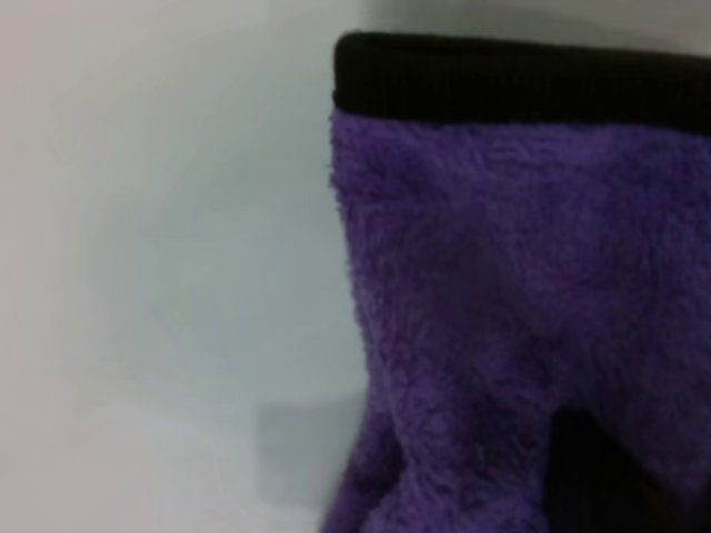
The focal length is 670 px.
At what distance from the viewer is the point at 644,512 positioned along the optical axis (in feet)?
0.30

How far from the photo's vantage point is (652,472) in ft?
0.40

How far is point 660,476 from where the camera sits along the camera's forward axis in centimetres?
11.9

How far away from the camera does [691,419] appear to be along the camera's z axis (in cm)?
11.6

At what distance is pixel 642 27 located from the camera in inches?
4.33

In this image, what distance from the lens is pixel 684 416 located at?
118 millimetres

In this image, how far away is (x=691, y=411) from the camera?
0.12m

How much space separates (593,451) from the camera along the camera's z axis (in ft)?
0.35
